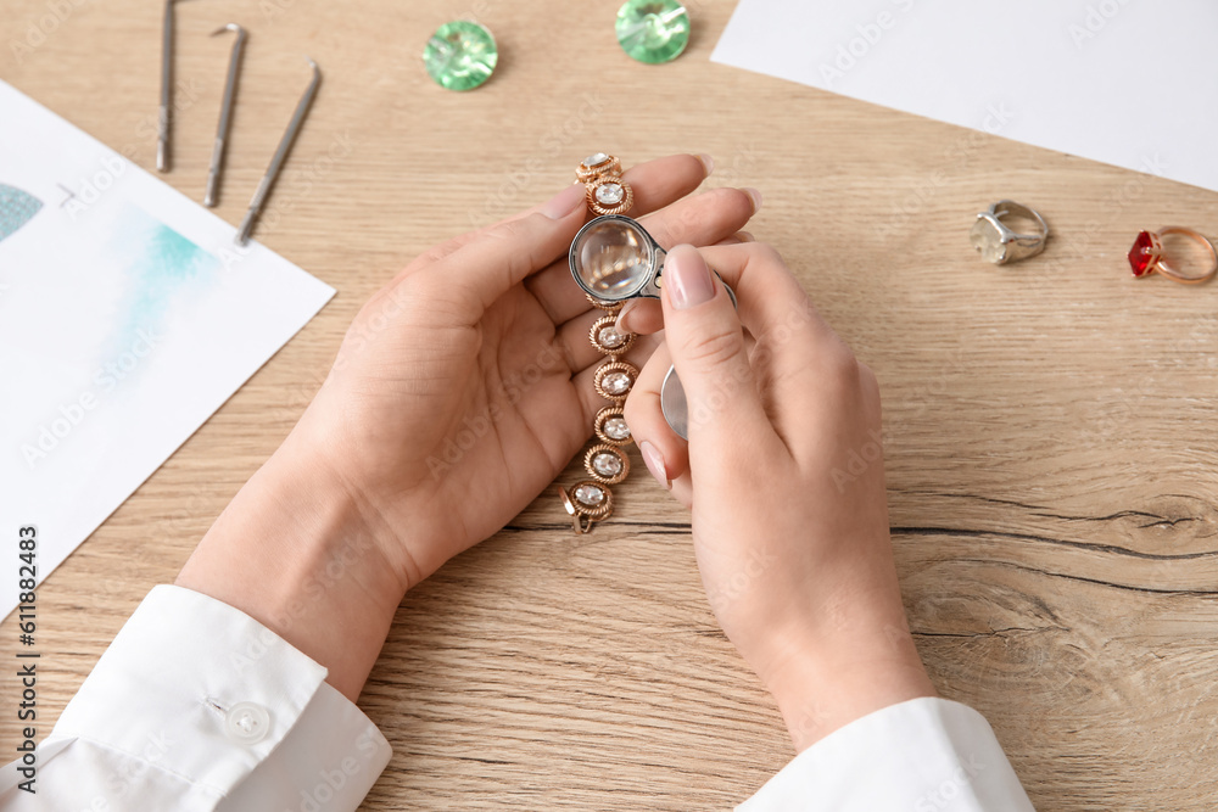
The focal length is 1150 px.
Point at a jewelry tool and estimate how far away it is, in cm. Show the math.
Pixel: (278, 156)
Endpoints: (239, 244), (319, 68)
Size in the image = sqrt((319 - 239)^2 + (244 - 68)^2) = 193 px
Physical size: about 8.7 cm
Distance = focal length * physical size / size in the image = 1150 * 8.7 / 193 = 51.8 cm
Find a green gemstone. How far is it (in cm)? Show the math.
Pixel: (461, 55)
Endpoints: (424, 63), (498, 49)
Size in the image = sqrt((498 - 424)^2 + (63 - 49)^2) = 75 px
Physical size: about 3.5 cm
Distance = focal length * physical size / size in the image = 1150 * 3.5 / 75 = 53.7 cm
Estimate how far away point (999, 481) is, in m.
0.453
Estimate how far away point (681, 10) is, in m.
0.534
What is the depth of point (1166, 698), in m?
0.419
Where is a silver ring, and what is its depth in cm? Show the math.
Pixel: (1004, 236)
Endpoints: (968, 235), (1048, 233)
Size in the image = sqrt((1048 - 968)^2 + (235 - 233)^2) = 80 px
Physical size: about 3.4 cm
Distance = focal length * physical size / size in the image = 1150 * 3.4 / 80 = 48.9 cm
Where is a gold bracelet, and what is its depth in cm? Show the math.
Pixel: (609, 371)
Endpoints: (591, 528), (609, 156)
Size in the image = sqrt((609 - 591)^2 + (528 - 156)^2) = 372 px
Physical size: about 15.1 cm
Distance = focal length * physical size / size in the image = 1150 * 15.1 / 372 = 46.7 cm
